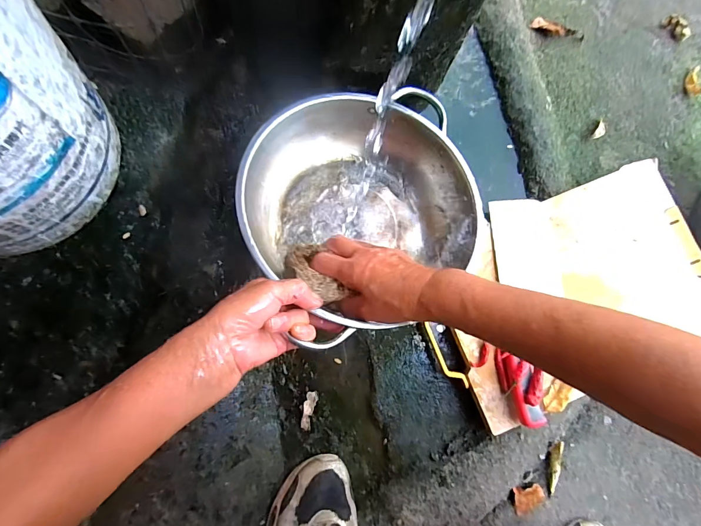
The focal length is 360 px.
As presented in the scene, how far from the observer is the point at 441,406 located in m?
0.508

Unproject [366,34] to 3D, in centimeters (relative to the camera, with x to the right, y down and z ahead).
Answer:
(1.6, -22.8, 36.2)

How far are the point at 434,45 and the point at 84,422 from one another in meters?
0.458

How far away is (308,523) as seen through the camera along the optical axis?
41.6 centimetres

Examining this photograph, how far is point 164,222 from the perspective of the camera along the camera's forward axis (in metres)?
0.455

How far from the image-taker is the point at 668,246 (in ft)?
1.691

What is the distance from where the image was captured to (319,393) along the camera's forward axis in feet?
1.607

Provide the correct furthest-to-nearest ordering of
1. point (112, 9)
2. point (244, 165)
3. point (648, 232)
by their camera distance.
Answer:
1. point (648, 232)
2. point (112, 9)
3. point (244, 165)

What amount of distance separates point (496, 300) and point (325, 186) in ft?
0.872

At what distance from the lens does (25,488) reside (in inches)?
8.21

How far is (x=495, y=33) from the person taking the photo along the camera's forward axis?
57.1 cm

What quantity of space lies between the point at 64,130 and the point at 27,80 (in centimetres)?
6.1

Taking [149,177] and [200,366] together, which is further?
[149,177]

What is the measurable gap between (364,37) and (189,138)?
257 mm

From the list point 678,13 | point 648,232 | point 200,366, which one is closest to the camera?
point 200,366

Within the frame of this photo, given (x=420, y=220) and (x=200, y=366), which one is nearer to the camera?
(x=200, y=366)

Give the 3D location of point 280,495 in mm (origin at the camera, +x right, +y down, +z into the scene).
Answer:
(-86, 284, 445)

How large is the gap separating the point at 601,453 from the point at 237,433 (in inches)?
20.24

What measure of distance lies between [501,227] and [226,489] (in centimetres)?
47.9

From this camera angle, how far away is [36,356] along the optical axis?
42.8 centimetres

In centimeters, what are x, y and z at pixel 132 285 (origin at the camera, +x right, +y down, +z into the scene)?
(-27.1, 2.7, 45.1)

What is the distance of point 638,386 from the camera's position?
211 millimetres

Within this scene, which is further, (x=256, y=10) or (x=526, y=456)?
(x=526, y=456)
